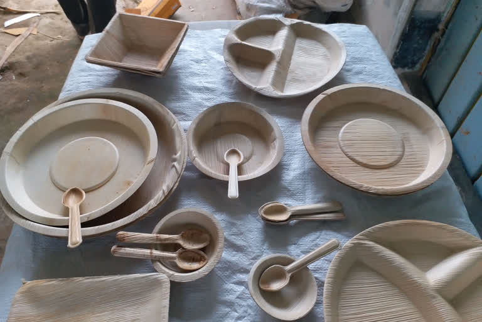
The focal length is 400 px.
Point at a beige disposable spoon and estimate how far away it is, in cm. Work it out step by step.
Pixel: (177, 256)
Edges: (110, 250), (207, 260)
Span in the image = √((207 - 110)² + (260 - 250)²) = 98 px
Actual span ≈ 13.7 cm
Depth = focal length × actual span / span in the image = 400 × 13.7 / 98 = 55.9 cm
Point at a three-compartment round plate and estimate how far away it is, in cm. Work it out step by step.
Pixel: (282, 56)
Edges: (223, 51), (344, 61)
Span in the image = √((344 - 223)² + (61 - 51)²) = 121 px
Actual span ≈ 26.5 cm
Depth = focal length × actual span / span in the image = 400 × 26.5 / 121 = 87.6 cm
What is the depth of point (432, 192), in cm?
66.9
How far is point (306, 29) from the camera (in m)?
0.931
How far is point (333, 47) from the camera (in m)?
0.888
